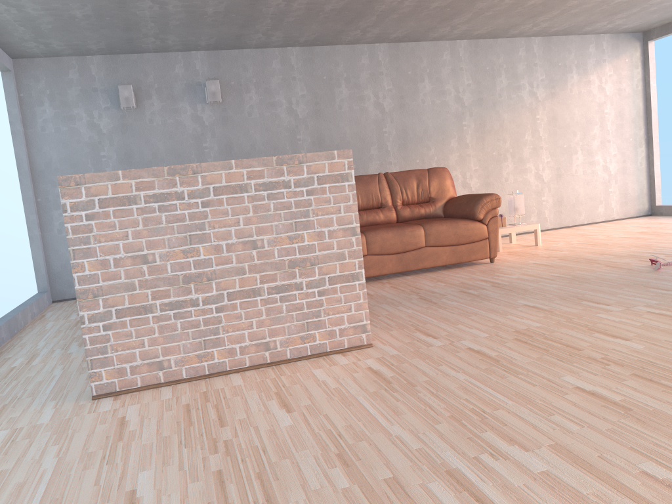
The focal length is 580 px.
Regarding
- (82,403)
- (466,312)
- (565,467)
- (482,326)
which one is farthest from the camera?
(466,312)

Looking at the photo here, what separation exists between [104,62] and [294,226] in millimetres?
4158

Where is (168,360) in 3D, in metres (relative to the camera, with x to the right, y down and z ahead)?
(-0.82, 0.53, 2.84)

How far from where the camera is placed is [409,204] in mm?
5980

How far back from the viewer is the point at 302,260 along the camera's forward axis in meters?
2.99

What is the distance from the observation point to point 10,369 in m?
3.49

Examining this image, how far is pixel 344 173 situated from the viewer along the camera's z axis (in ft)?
9.89

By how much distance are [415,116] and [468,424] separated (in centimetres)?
546

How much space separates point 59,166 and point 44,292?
129 cm

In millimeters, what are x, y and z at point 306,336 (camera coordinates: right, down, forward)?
(-155, 438, 3023)

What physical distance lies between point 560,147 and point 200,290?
614 cm

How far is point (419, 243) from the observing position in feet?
17.2

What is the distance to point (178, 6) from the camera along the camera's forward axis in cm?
476

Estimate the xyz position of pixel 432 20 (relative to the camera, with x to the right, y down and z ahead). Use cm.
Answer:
(100, -240, 603)

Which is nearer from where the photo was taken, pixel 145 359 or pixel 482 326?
pixel 145 359

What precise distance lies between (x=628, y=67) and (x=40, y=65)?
23.5ft

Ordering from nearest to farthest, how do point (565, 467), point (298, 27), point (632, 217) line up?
point (565, 467), point (298, 27), point (632, 217)

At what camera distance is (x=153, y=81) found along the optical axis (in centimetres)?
615

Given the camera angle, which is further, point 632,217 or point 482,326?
point 632,217

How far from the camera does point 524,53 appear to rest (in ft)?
24.1

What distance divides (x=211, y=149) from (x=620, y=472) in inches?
216

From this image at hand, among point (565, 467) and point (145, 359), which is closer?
point (565, 467)

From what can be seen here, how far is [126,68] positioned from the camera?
6.06 meters
